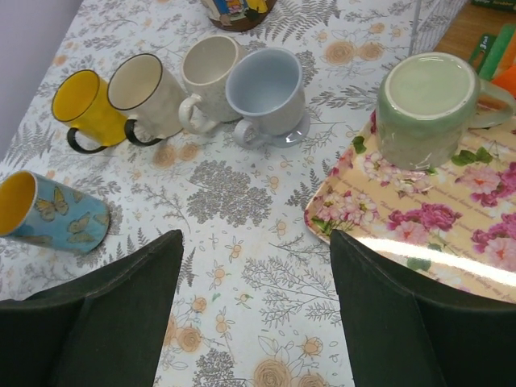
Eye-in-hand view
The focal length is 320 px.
The side offset from the fingertips to the blue butterfly mug at pixel [45, 214] works out to twenty-six centimetres to the left.
In the photo, the green mug at pixel [429, 96] is found to the right of the gripper.
Straight-line range from the fingertips to the floral tray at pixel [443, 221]: twenty-five centimetres.
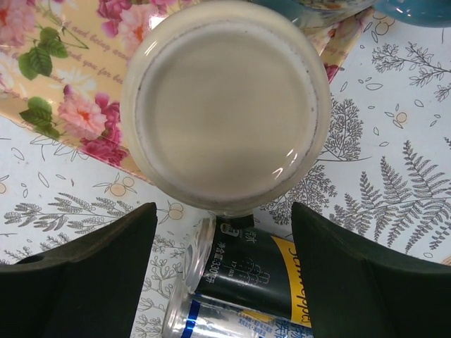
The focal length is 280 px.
The side offset from the fingertips to the floral tray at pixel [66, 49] works out to ten centimetres to the left.
Straight-line range from the fingertips to the mug at pixel [226, 98]: seven centimetres.
